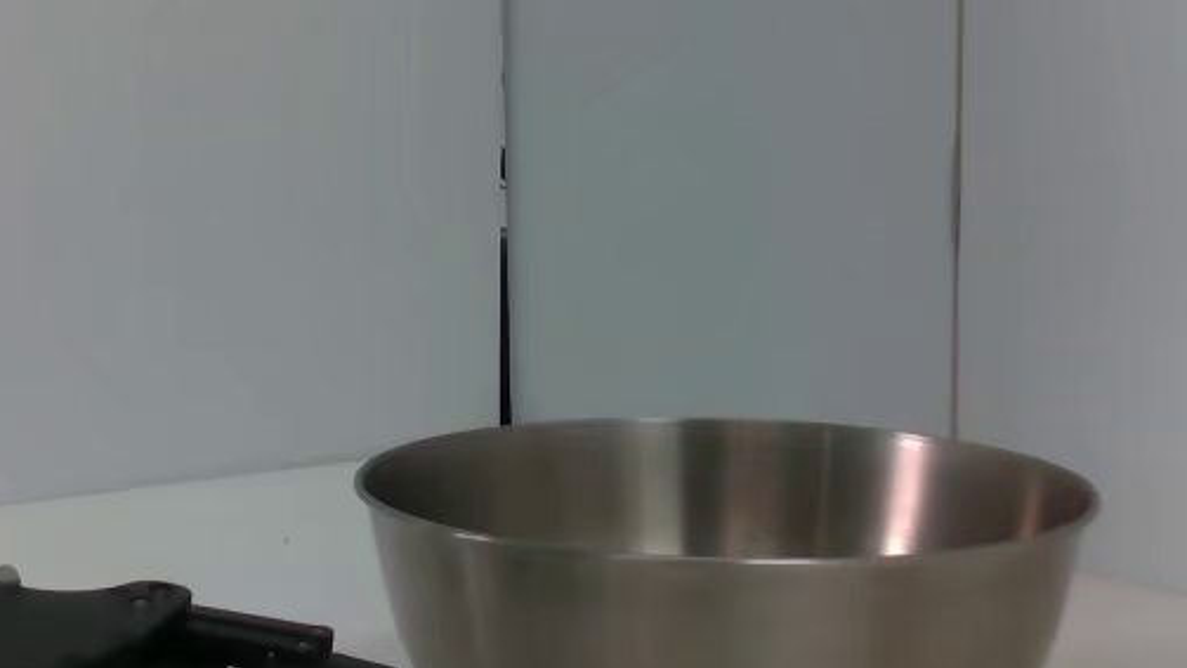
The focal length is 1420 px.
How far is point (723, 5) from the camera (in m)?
0.84
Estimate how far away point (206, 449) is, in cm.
91.9
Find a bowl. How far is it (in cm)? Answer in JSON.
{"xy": [692, 629], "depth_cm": 33.9}
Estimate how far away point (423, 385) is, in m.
1.01
